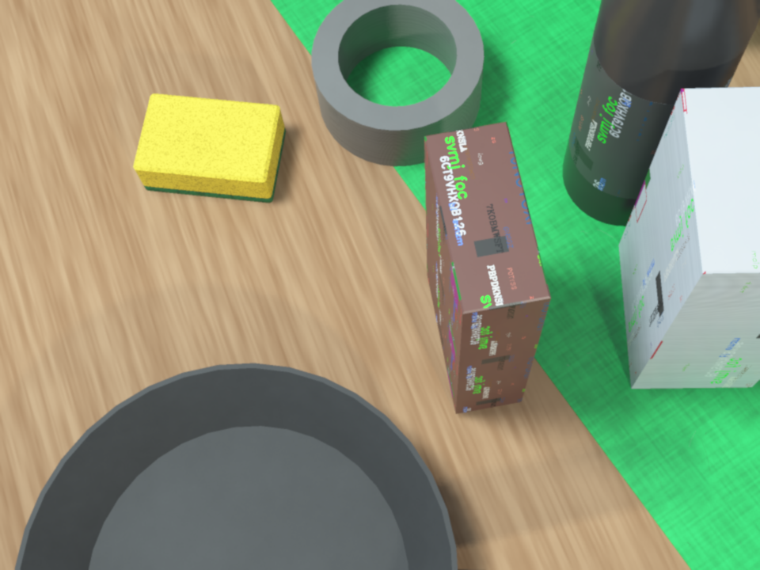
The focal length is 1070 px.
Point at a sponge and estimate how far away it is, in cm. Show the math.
Position in the image: (210, 148)
Endpoints: (140, 140), (281, 155)
Size in the image = sqrt((281 - 140)^2 + (155 - 140)^2) = 142 px
True size: about 9.1 cm
Distance from the camera = focal length * true size / size in the image = 1070 * 9.1 / 142 = 68.6 cm
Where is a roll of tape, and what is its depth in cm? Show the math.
Position in the image: (386, 30)
Endpoints: (315, 83), (481, 83)
Size in the image = 481 - 315 = 166 px
True size: about 10.5 cm
Distance from the camera = focal length * true size / size in the image = 1070 * 10.5 / 166 = 67.7 cm
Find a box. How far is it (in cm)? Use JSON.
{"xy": [697, 248], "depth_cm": 48.0}
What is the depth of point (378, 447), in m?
0.61
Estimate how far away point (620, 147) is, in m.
0.60
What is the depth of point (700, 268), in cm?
47.7
